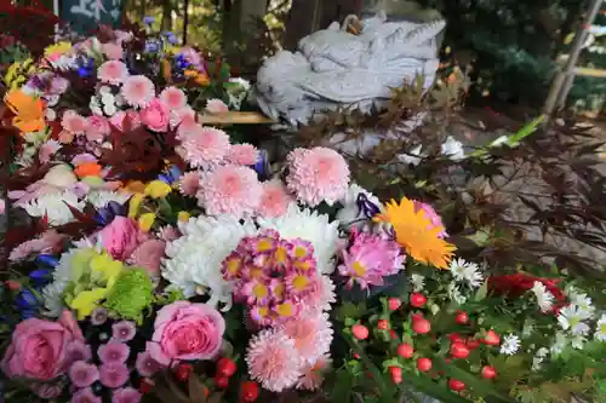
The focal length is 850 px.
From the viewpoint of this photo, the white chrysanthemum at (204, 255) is 88.8 centimetres away.
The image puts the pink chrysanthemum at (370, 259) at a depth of 90.1 centimetres.
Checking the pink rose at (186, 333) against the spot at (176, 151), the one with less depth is the pink rose at (186, 333).
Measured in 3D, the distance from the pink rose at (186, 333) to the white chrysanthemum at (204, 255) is 8.9 centimetres.
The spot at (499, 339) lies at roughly 92.2 centimetres from the camera.
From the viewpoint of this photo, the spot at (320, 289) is 87.4 centimetres away.
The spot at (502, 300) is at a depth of 97.1 centimetres.
